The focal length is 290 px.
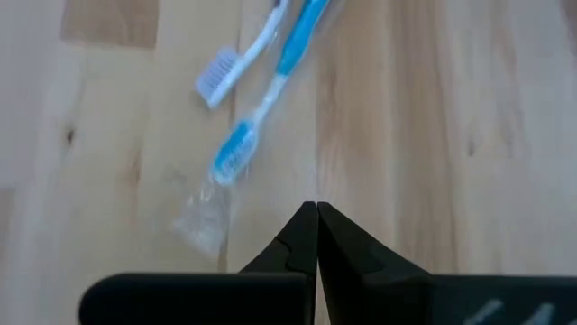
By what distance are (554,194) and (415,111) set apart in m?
0.098

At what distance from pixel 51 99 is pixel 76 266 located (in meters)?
0.080

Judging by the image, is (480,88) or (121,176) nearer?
(121,176)

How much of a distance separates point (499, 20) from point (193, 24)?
0.195 m

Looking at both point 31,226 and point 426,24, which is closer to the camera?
point 31,226

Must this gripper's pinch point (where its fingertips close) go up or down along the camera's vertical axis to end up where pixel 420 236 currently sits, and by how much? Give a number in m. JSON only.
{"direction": "down", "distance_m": 0.020}

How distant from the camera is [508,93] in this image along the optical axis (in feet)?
0.594

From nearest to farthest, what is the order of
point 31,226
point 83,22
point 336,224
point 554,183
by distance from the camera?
1. point 336,224
2. point 31,226
3. point 83,22
4. point 554,183

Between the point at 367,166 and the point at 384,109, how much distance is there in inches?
1.39

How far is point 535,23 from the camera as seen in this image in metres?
0.195

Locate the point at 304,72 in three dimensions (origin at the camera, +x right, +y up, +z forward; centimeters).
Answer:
(0.9, 5.0, 16.3)

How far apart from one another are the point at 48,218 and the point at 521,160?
253mm

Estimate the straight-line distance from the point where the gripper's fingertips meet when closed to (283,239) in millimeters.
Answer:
37

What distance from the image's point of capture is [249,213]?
14.4cm

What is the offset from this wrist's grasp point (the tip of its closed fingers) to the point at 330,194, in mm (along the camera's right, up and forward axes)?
(11, 2, 43)

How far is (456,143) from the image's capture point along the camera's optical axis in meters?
0.169

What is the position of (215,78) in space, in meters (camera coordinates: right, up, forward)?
(-0.036, 0.042, 0.146)

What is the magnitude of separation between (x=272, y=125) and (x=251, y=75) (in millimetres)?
30

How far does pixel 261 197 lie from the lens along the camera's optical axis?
0.147m

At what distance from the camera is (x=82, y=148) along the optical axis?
0.455 feet

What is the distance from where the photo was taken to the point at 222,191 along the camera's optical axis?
144 mm

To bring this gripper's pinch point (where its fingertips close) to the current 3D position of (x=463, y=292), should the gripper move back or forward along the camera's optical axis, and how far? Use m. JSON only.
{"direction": "back", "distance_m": 0.075}

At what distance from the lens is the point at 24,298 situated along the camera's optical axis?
124mm

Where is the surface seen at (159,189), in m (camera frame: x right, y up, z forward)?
(-0.062, -0.012, 0.140)

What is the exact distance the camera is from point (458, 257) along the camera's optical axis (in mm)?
156

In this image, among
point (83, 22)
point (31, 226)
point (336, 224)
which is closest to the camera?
point (336, 224)

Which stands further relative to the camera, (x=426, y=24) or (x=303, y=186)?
(x=426, y=24)
